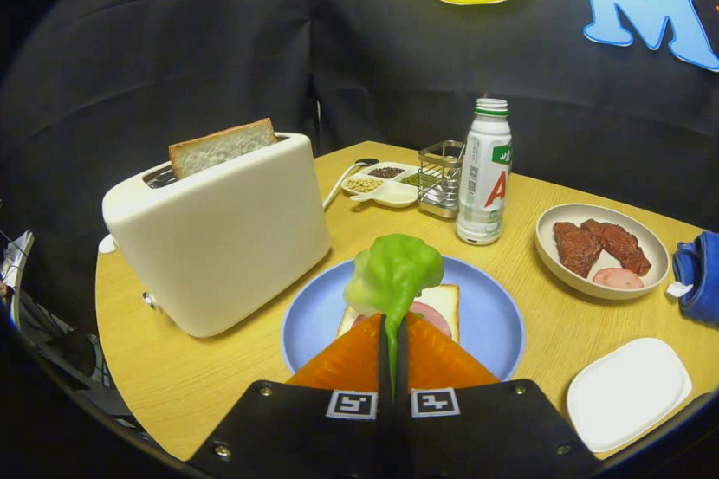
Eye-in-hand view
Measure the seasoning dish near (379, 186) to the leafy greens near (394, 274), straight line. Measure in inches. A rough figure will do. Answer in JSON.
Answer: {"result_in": 14}
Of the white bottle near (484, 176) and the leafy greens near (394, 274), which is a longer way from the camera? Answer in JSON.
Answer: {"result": "white bottle"}
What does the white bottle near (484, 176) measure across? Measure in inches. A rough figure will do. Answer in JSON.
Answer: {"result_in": 2}
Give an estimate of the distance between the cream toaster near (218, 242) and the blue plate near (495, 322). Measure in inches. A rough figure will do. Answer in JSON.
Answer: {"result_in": 10}
